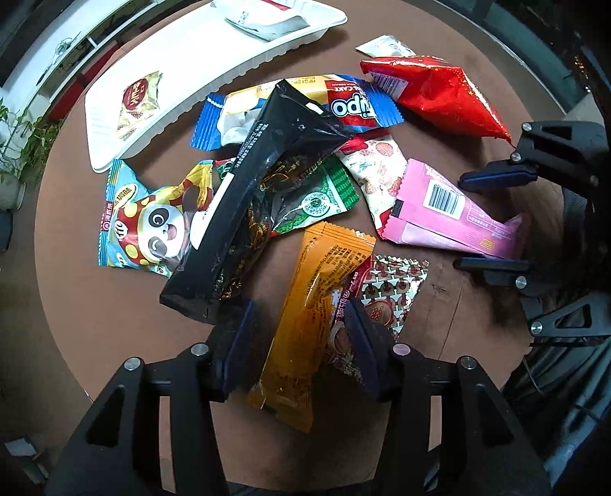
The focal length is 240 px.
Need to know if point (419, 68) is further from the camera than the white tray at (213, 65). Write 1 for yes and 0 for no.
0
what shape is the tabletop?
The tabletop is round.
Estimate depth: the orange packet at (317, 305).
Approx. 11.8 cm
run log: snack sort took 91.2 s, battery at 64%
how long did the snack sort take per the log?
91.2 s
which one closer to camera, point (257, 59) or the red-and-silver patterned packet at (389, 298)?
The red-and-silver patterned packet at (389, 298)
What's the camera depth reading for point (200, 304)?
Approx. 10.8 cm
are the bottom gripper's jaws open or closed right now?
open
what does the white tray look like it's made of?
plastic, by the look of it
